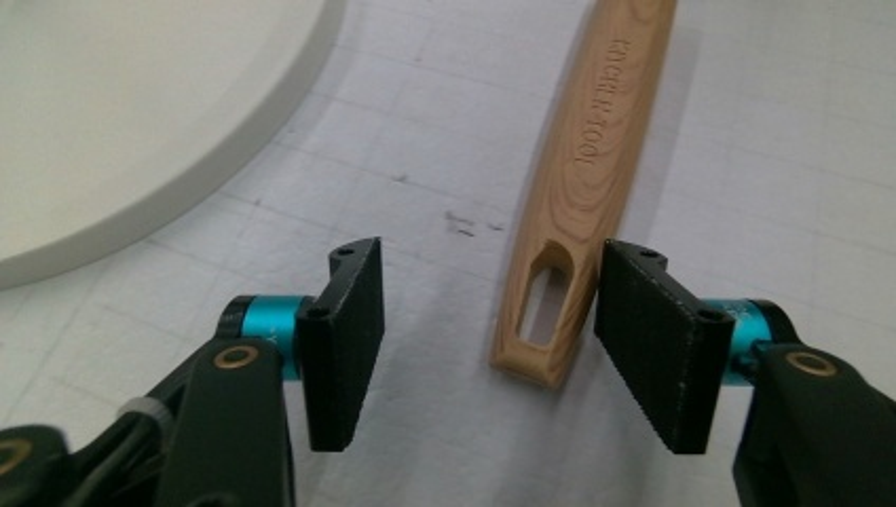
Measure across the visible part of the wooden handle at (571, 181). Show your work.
True size ~ 2.3 cm
Opposite edges: (538, 171), (627, 198)
Size in pixels = sqrt((627 - 538)**2 + (198 - 171)**2) = 93 px
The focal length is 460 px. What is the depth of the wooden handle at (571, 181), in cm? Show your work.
Depth = focal length * true size / size in pixels = 460 * 2.3 / 93 = 11.4 cm
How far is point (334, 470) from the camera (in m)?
0.103
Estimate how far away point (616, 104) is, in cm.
11.3
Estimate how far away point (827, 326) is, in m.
0.110
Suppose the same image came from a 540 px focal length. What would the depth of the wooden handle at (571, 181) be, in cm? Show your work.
Depth = focal length * true size / size in pixels = 540 * 2.3 / 93 = 13.4 cm
